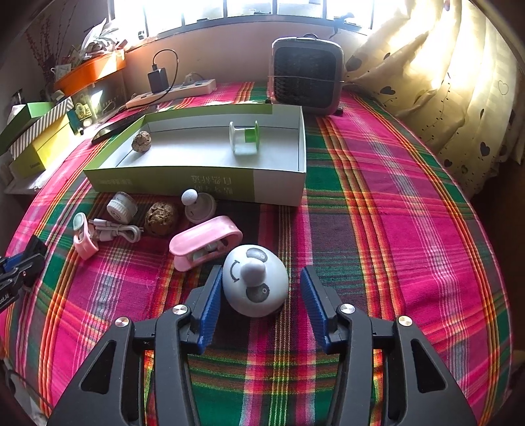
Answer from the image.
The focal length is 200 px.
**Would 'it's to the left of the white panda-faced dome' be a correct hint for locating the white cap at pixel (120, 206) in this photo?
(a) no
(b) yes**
(b)

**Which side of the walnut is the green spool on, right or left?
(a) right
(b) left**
(a)

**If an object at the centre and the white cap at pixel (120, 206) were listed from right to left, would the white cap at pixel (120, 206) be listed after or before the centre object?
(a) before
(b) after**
(b)

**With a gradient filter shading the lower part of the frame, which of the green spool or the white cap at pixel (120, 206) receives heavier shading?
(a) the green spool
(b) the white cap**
(b)

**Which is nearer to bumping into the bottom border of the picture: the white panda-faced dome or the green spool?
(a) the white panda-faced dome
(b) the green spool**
(a)

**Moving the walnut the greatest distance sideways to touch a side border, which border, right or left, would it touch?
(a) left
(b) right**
(b)

